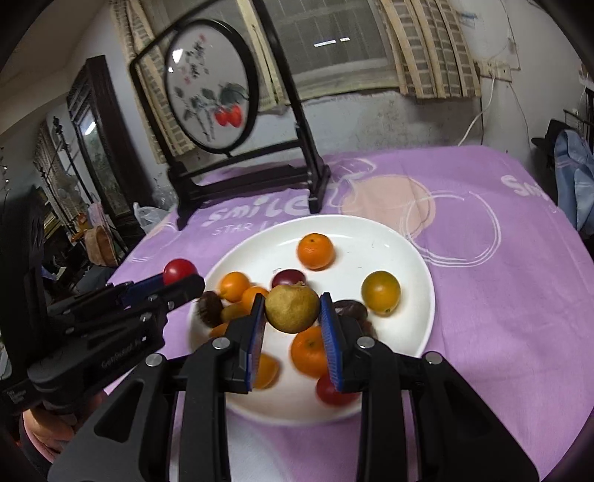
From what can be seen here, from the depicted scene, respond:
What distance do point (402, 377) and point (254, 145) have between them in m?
1.163

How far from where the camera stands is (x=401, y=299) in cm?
20.4

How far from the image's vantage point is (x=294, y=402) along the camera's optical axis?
0.155 meters

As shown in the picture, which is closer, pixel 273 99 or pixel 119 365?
pixel 119 365

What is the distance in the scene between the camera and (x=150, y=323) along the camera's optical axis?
3.92 inches

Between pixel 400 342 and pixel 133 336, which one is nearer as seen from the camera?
pixel 133 336

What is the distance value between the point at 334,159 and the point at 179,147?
3.030 feet

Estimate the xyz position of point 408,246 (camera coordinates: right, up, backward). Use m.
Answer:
(0.121, -0.005, -0.221)

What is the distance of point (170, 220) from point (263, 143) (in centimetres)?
68.2

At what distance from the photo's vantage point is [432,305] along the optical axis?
16.1cm

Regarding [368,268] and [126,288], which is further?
[368,268]

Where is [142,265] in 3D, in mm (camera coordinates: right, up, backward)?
(-330, -50, -416)

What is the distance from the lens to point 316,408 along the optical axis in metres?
0.140

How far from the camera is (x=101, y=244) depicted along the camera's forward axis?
1346 millimetres

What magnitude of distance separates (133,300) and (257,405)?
0.426 ft

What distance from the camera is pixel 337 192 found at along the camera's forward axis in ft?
1.326

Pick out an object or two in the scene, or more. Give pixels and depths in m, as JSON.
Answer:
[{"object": "plate", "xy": [408, 334], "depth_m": 0.167}, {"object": "yellow-brown pear", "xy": [292, 307], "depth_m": 0.108}]

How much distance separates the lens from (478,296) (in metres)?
0.168
